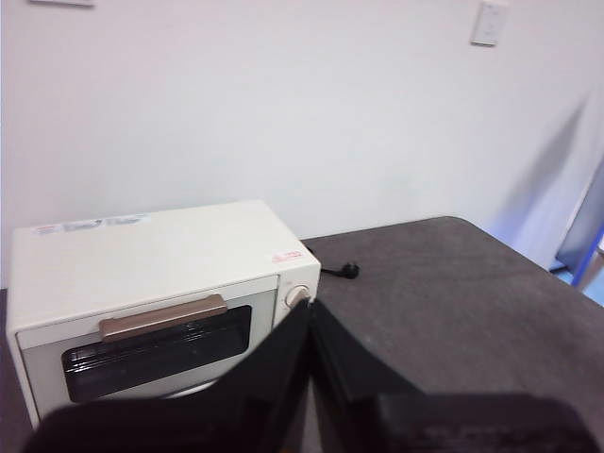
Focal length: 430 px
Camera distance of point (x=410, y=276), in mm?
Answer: Close to 946 mm.
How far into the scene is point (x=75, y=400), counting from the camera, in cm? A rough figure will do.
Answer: 50 cm.
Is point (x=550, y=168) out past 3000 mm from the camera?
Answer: No.
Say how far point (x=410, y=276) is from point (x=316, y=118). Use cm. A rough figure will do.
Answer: Estimated: 40 cm.
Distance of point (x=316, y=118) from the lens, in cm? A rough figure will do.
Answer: Roughly 89 cm.
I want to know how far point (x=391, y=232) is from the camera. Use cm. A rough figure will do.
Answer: Around 111 cm.
